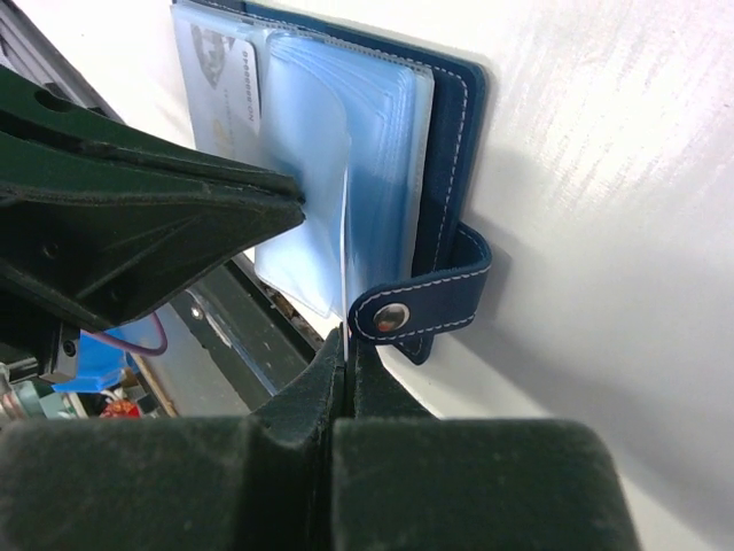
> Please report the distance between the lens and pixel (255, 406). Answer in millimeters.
The camera is 343 mm from pixel (255, 406).
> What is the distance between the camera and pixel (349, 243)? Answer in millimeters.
I'd say 152 mm.
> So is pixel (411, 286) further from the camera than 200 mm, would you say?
no
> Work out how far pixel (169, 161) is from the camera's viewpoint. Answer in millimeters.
143 mm, roughly.
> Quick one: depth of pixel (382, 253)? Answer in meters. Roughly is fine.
Somewhere near 0.14 m.
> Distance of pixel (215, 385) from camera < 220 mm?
no
